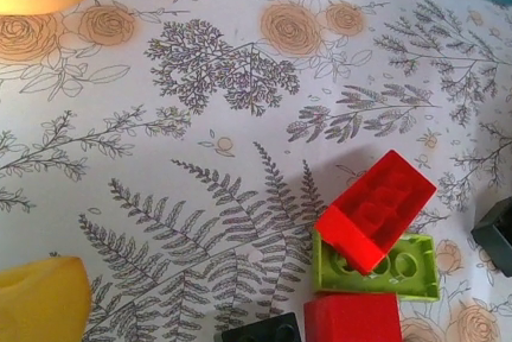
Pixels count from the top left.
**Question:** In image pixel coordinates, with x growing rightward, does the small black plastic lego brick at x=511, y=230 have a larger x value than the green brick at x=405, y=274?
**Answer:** yes

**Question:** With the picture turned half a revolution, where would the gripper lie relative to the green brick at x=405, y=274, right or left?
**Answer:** right

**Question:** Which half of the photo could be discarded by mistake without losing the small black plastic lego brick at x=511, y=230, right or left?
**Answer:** left

